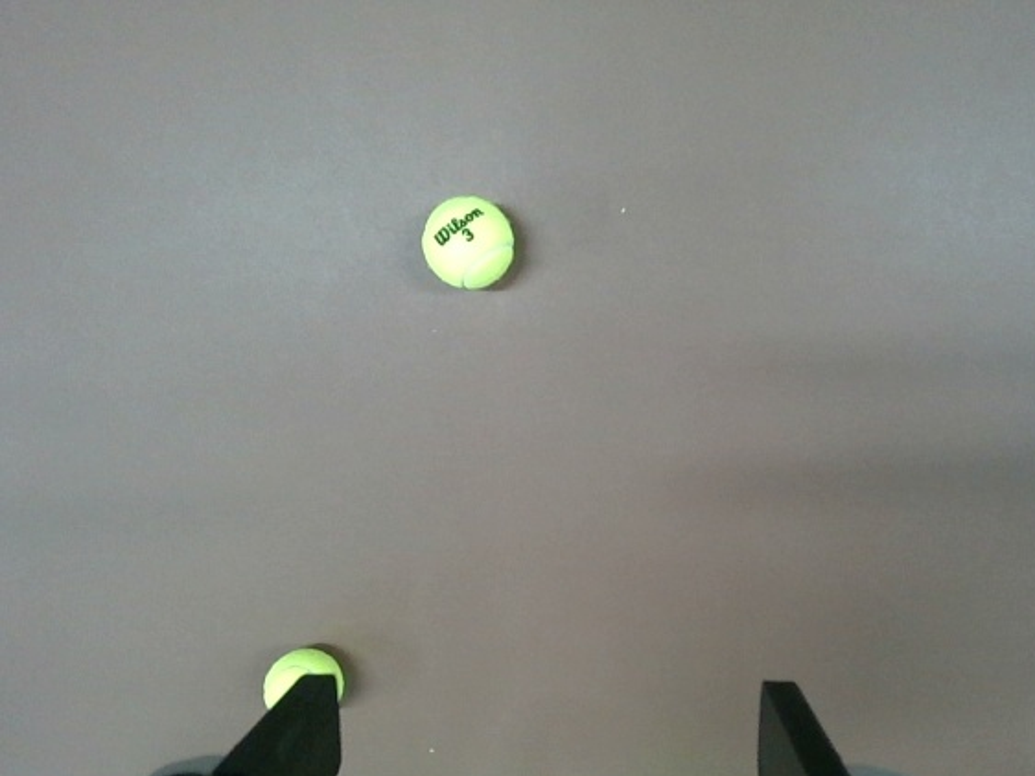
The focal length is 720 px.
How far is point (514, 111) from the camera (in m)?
0.555
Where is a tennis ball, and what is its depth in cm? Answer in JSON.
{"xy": [468, 244], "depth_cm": 52.1}
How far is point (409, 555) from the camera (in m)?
0.644
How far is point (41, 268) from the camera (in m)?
0.592
